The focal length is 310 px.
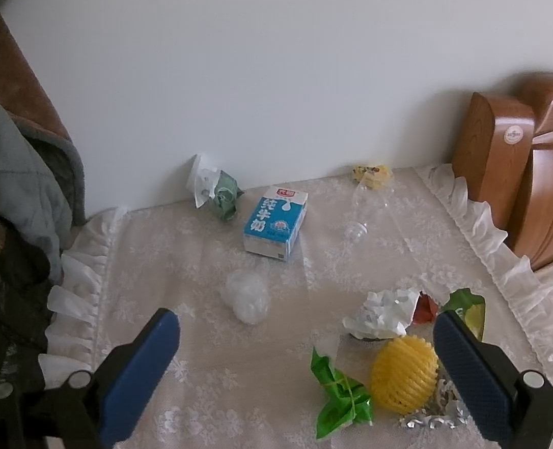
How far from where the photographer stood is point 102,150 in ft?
1.434

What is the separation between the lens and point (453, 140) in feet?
1.801

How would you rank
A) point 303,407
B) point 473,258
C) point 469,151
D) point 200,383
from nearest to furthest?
1. point 303,407
2. point 200,383
3. point 473,258
4. point 469,151

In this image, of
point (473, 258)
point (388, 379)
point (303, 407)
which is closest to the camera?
point (388, 379)

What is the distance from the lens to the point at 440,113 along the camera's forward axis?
0.503 meters

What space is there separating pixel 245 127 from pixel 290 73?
10.8 cm

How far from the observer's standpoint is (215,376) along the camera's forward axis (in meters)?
0.325

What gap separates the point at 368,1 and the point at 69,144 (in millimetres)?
482

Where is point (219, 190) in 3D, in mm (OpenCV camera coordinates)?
(-87, -51, 470)

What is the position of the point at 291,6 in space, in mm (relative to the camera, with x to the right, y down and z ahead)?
(13, -301, 357)

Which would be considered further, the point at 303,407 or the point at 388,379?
the point at 303,407

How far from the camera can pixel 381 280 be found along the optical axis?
407 millimetres

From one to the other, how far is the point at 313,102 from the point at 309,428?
0.445 metres

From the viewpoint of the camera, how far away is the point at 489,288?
376mm

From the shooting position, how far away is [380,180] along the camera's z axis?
1.720ft

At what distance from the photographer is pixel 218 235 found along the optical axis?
0.476 metres

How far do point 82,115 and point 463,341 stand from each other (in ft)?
1.690

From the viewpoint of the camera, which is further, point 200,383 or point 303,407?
point 200,383

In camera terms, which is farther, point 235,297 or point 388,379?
point 235,297

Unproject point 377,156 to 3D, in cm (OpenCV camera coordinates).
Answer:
(18.5, -12.7, 55.1)

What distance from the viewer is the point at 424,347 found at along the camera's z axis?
0.270 meters

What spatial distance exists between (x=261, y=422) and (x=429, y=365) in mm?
181

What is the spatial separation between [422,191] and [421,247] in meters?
0.141
